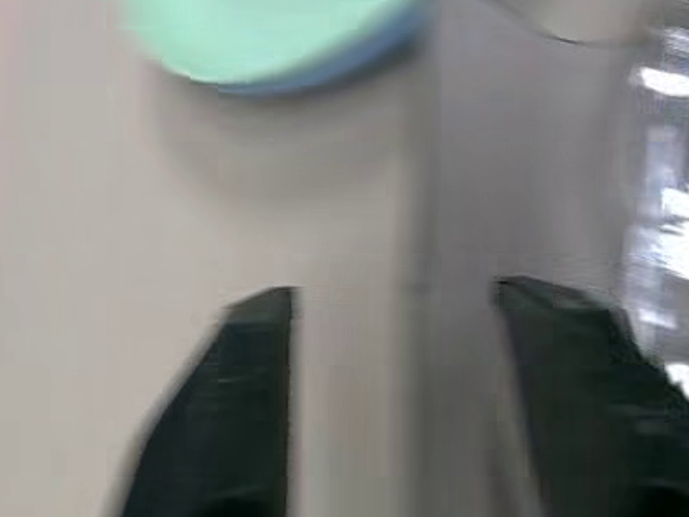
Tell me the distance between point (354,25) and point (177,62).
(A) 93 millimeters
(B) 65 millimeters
A
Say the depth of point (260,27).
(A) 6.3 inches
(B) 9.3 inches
B
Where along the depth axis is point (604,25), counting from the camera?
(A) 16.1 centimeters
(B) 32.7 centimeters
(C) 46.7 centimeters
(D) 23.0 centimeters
A
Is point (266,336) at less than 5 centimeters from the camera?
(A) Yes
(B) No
B
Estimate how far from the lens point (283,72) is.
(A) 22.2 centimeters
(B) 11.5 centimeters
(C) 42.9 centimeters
A
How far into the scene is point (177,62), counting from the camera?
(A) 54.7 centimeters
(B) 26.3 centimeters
B
